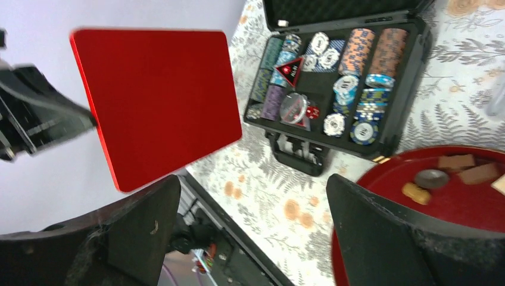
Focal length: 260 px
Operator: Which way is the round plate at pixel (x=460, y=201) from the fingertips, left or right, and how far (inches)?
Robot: right by 10.2 inches
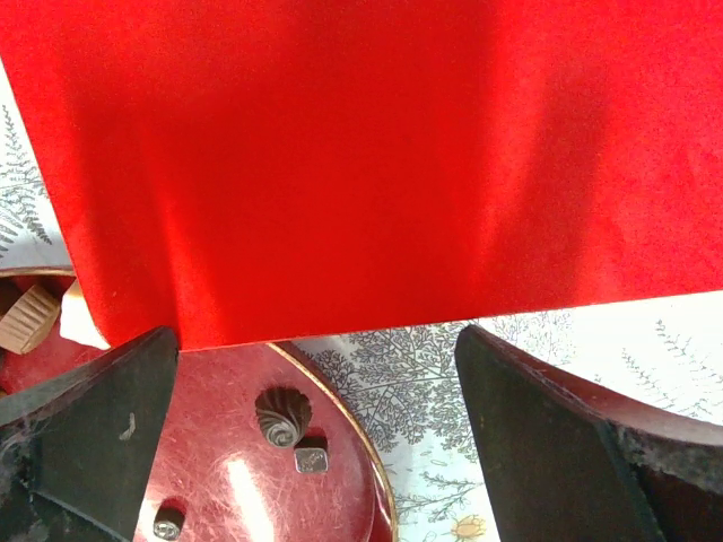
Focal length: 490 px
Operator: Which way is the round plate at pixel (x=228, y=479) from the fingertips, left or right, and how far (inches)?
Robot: left by 1.9 inches
